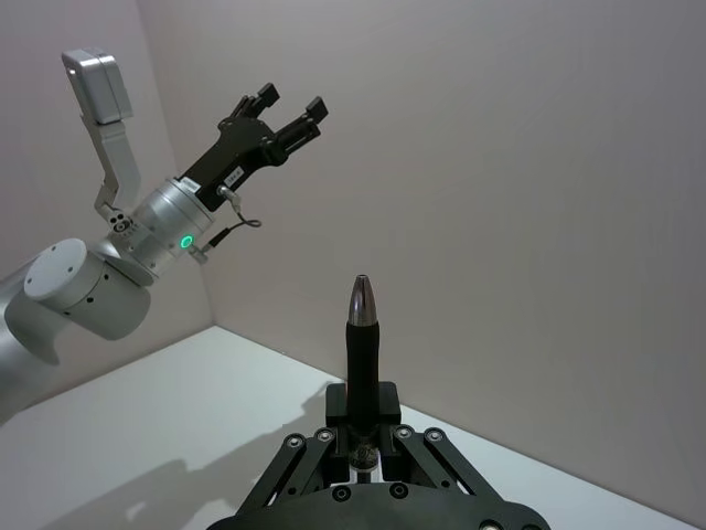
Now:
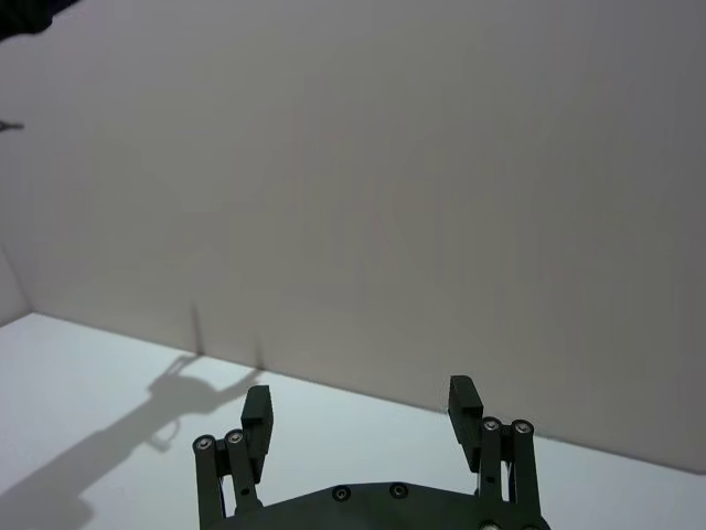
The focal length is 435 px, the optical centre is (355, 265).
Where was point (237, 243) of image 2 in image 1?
[377, 295]
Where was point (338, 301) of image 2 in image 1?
[457, 356]
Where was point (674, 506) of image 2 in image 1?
out of view
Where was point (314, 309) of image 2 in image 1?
[435, 360]
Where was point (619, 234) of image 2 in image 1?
out of view
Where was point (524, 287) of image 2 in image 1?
[634, 371]
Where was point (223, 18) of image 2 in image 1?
[390, 128]
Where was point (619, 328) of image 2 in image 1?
out of view
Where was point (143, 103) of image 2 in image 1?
[320, 182]
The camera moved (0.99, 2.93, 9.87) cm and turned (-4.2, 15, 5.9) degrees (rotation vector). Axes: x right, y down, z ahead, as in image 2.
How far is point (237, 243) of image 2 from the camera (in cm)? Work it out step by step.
Same point in image 1: (377, 295)
Lens distortion: small
With the camera's turn undone = (377, 295) rotated by (4.2, -15, -5.9) degrees = (263, 267)
Shift in x = 263 - 237 = 26 px
Pixels from centre = 263 - 355 = -92 px
Depth = (focal length × move right - pixels from centre × move ahead) / shift = (435 × 0.99 - (-92) × 9.87) / 26 = (430.65 - (-908.04)) / 26 = 1338.69 / 26 = 51.5 cm
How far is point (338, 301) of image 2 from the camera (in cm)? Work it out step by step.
Same point in image 1: (457, 356)
Lens distortion: small
With the camera's turn undone = (457, 356) rotated by (4.2, -15, -5.9) degrees = (348, 316)
Shift in y = 316 - 301 = 15 px
Pixels from centre = 316 - 265 = 51 px
Depth = (focal length × move down - pixels from centre × move ahead) / shift = (435 × 2.93 - 51 × 9.87) / 15 = (1274.55 - 503.37) / 15 = 771.18 / 15 = 51.4 cm
